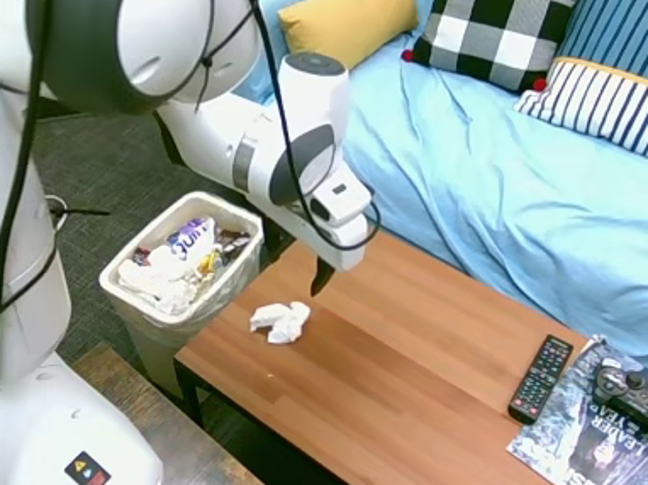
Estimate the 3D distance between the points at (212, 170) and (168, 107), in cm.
9.5
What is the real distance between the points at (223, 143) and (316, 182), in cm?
11.3
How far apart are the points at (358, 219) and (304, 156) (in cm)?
16.2
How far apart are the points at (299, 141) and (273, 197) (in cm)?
6.5
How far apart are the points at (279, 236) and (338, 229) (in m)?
0.170
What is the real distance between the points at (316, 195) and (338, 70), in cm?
15.2
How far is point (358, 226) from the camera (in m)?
0.827
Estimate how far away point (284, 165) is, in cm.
68.9
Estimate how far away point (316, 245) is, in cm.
87.4
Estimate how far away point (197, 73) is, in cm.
49.6
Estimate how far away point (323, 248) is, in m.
0.866
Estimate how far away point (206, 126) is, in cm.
72.1
